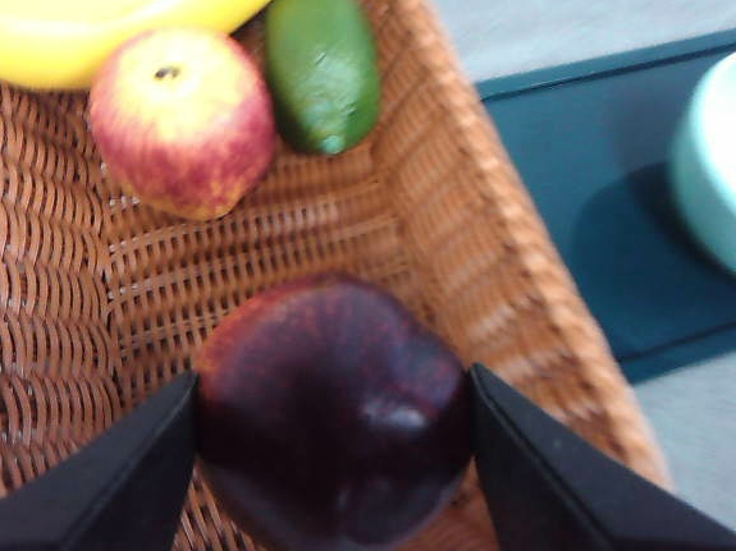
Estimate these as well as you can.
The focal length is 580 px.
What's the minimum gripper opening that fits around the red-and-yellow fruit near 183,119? 7.1 centimetres
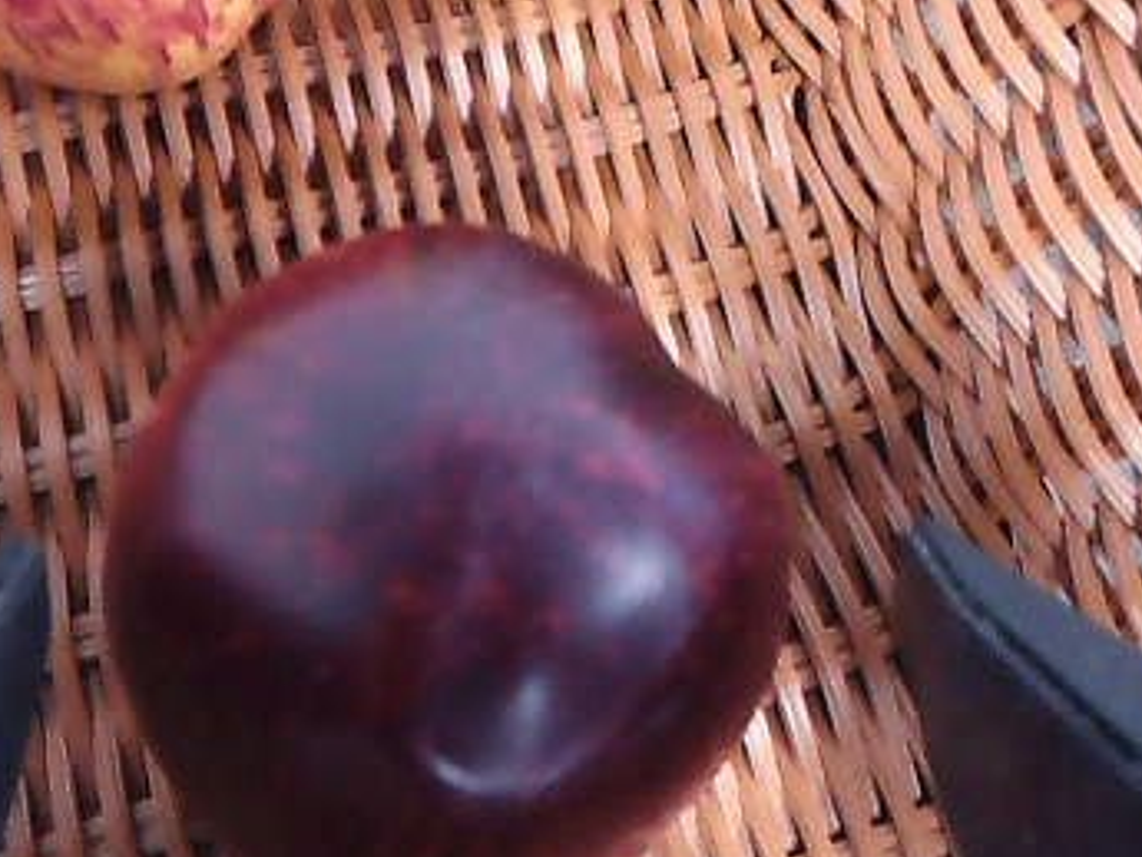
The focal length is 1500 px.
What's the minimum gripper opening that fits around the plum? 5.6 centimetres
